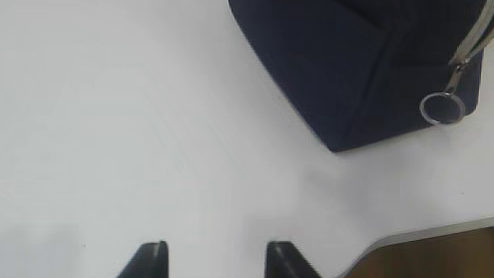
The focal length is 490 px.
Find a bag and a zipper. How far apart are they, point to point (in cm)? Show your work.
Bag: pixel (371, 20), depth ≈ 32.6 cm
Zipper: pixel (484, 30), depth ≈ 32.3 cm
Offset across the image ≈ 7.3 cm
Depth offset = 32.6 - 32.3 = 0.3 cm
Straight-line distance = sqrt(offset across the image^2 + depth offset^2) = sqrt(7.3^2 + 0.3^2) = 7.3 cm
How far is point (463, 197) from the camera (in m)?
0.39
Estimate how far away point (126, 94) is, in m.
0.46
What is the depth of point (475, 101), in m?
0.42
